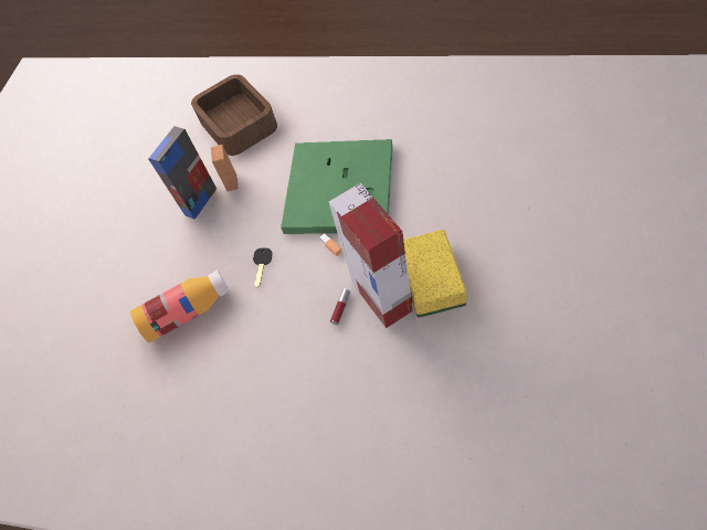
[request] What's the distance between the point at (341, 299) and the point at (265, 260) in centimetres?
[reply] 12 centimetres
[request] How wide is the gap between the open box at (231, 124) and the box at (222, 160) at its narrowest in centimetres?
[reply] 4 centimetres
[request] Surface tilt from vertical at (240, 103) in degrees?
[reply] 90°
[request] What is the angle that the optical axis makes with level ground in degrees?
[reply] 58°
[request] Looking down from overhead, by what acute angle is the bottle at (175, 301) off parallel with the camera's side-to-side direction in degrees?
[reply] 30°
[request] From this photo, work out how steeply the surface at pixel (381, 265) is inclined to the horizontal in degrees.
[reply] 90°
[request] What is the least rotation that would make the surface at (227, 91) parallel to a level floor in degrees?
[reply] 89°
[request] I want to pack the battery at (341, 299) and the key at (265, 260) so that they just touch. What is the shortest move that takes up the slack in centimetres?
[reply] 10 centimetres
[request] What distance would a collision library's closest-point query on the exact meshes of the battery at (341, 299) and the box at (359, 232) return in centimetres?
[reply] 1 centimetre
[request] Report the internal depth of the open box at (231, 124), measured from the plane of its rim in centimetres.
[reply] 3 centimetres
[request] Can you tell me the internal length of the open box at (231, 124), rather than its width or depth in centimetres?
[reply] 9 centimetres
